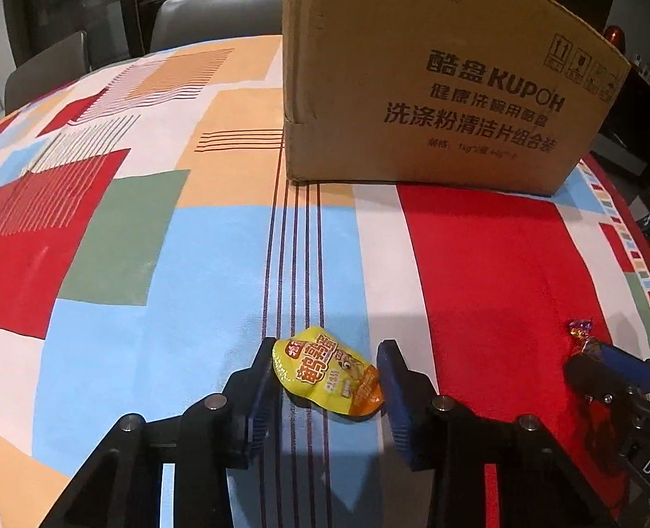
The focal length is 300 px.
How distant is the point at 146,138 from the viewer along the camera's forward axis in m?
0.21

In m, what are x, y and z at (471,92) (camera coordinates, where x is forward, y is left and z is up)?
(0.128, -0.079, 0.094)

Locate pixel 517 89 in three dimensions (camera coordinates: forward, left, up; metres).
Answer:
(0.122, -0.109, 0.101)

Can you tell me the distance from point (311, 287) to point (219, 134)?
0.16 m

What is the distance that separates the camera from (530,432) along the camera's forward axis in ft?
0.19

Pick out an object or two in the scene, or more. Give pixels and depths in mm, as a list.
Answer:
- tabletop (91, 214): 164 mm
- Kupoh cardboard box (430, 88): 128 mm
- yellow snack packet (328, 376): 105 mm

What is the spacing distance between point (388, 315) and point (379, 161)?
9.3cm

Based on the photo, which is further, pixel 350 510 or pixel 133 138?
pixel 133 138

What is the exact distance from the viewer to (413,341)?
0.437 ft

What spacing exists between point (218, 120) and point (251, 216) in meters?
0.13

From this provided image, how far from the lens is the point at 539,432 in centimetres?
5.8

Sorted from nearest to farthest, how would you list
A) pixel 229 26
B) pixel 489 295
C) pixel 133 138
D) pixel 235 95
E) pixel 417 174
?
pixel 489 295
pixel 417 174
pixel 133 138
pixel 235 95
pixel 229 26

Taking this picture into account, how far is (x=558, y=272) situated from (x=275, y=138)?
23.4 centimetres

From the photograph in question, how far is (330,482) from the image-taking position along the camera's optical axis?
0.10m

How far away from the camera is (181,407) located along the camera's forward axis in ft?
0.35

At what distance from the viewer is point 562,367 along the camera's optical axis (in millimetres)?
126

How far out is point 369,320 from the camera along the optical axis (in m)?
0.14

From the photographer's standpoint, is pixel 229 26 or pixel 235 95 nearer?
pixel 235 95
